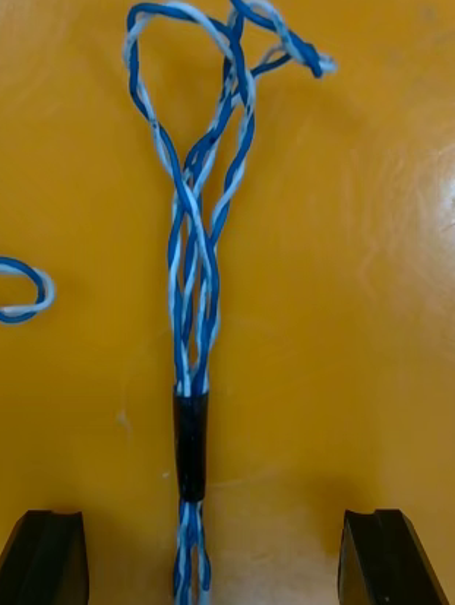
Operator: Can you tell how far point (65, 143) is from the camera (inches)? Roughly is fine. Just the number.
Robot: 4
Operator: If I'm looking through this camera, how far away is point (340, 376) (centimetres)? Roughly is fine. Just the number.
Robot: 10
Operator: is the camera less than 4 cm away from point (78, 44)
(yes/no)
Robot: no
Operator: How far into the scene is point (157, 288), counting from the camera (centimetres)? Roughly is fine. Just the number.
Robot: 10
